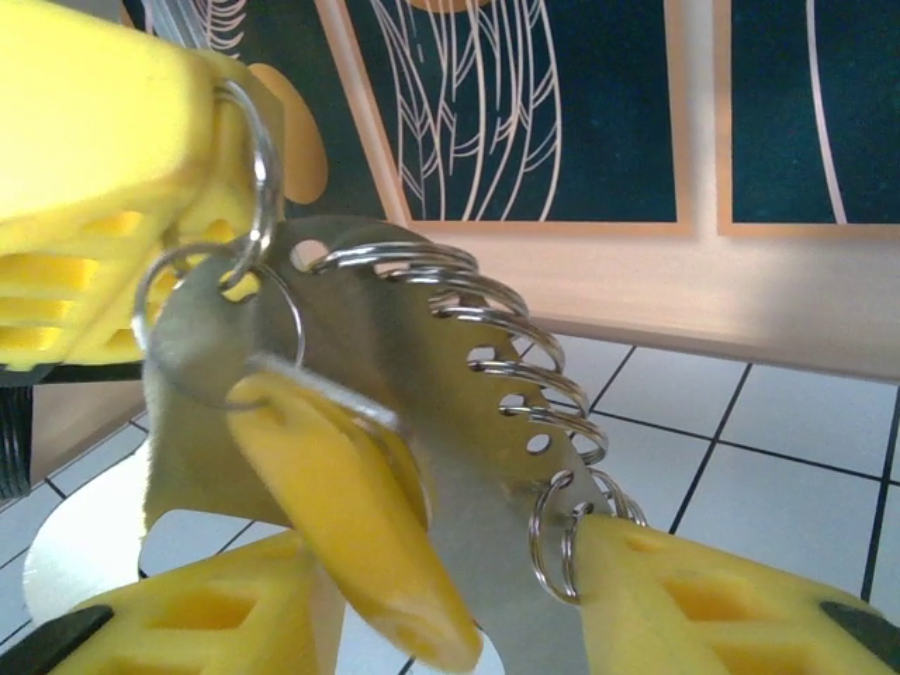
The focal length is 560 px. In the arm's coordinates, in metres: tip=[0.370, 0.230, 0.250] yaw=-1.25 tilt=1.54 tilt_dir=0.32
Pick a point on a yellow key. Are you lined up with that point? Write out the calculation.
Yellow key: at (352, 521)
Spot straight below the gripper: (461, 548)
Gap right in the picture ≈ -0.008 m
Gap up in the picture ≈ -0.016 m (measured parallel to the ground, though from here the point appears above the landing spot)
Picture right, in the arm's axes = (cos(yaw), sin(yaw)) = (cos(-1.25), sin(-1.25)) = (0.315, -0.949)
Picture up, in the arm's axes = (-sin(yaw), cos(yaw)) = (0.949, 0.315)
Move = gap right × picture right + gap up × picture up = -0.008 × (0.315, -0.949) + (-0.016) × (0.949, 0.315) = (-0.018, 0.003) m
Target = tip + move = (0.370, 0.230) + (-0.018, 0.003) = (0.352, 0.233) m
Distance to move = √((-0.018)² + 0.003²) = 0.018 m
Lined up (within 0.02 m)? 0.018 < 0.02, so yes
